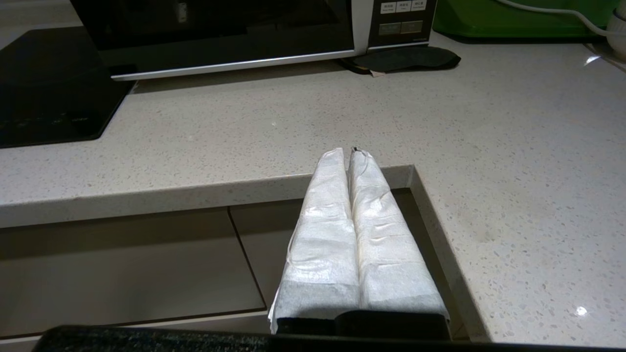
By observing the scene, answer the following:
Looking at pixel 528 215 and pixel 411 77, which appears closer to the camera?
pixel 528 215

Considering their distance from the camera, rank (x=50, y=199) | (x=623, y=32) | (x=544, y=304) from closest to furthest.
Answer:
(x=544, y=304), (x=50, y=199), (x=623, y=32)

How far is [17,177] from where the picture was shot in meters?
0.360

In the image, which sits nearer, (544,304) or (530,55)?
(544,304)

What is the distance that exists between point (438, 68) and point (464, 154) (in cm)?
18.9

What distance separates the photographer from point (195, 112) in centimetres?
42.8

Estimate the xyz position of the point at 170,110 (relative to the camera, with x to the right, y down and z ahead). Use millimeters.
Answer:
(-198, -92, 434)

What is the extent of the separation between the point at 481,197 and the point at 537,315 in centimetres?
10.8

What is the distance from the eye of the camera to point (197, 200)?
337 millimetres

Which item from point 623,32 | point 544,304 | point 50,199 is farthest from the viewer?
point 623,32

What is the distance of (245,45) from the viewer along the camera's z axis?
0.427 metres

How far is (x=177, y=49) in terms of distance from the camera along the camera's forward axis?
16.66 inches

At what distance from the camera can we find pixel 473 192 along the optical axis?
11.84 inches

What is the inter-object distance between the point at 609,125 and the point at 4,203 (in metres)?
0.673

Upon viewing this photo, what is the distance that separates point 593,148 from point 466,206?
0.576 ft

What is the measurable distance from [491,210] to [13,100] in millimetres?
677

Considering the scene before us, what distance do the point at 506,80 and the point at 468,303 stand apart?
1.094 feet

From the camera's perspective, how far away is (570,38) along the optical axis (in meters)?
0.502

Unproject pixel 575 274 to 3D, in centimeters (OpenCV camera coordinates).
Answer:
(20.8, 7.8, 24.5)

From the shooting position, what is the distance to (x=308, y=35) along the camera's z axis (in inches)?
16.87

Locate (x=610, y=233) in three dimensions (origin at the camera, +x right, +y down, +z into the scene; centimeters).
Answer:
(25.8, 4.9, 26.8)

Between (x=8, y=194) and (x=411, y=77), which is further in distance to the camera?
(x=411, y=77)

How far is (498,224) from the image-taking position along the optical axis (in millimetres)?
277
